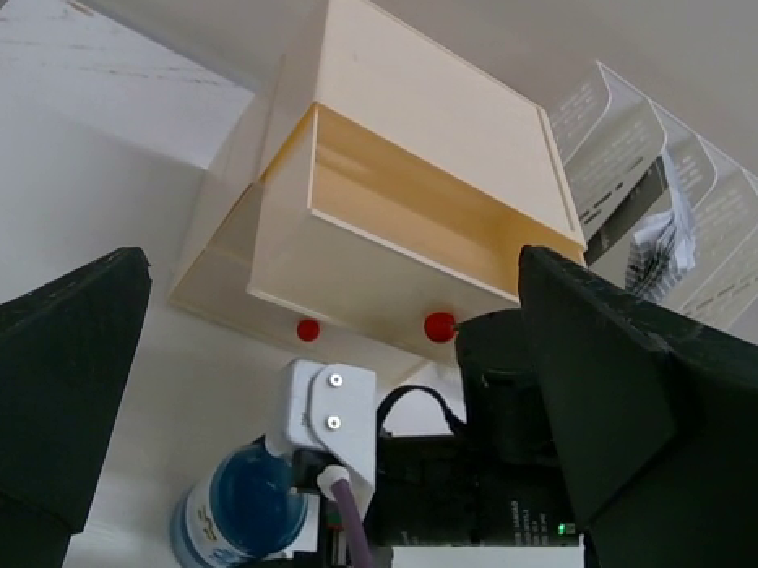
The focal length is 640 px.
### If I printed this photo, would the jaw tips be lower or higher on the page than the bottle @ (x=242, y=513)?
Higher.

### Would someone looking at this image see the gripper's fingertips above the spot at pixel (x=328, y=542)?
Yes.

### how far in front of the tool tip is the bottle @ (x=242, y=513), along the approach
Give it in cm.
Roughly 0.6 cm.

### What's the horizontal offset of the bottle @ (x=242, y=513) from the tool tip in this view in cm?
Left by 6.0 cm.

